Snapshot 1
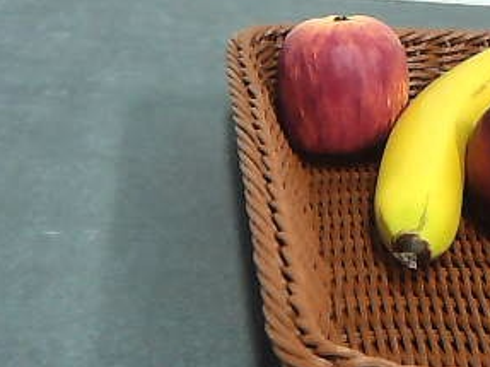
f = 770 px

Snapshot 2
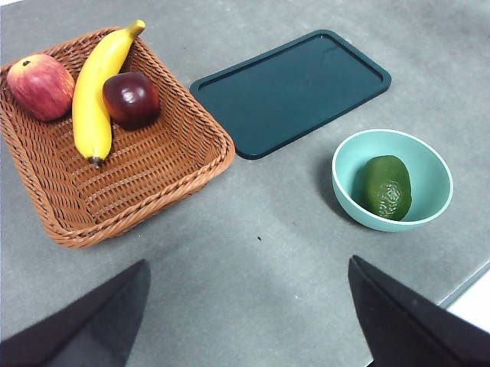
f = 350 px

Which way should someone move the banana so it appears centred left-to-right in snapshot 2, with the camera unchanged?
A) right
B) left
A

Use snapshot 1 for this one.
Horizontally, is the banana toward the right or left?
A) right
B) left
A

